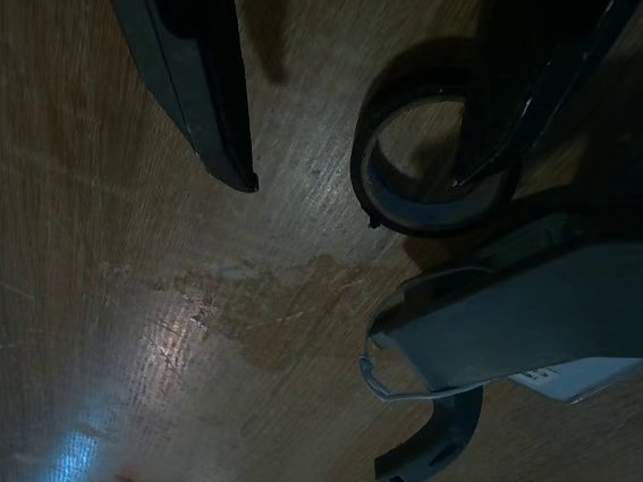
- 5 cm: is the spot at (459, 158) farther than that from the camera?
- Yes.
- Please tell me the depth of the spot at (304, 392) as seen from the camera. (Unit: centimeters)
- The camera is 22.9 cm from the spot at (304, 392).
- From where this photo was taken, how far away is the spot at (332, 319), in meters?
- Roughly 0.189 m from the viewpoint.
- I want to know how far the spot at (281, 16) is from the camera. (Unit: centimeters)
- 11.3 cm, roughly.
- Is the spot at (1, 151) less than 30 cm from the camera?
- Yes.
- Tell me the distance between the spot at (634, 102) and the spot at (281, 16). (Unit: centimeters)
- That's roughly 9.4 cm.
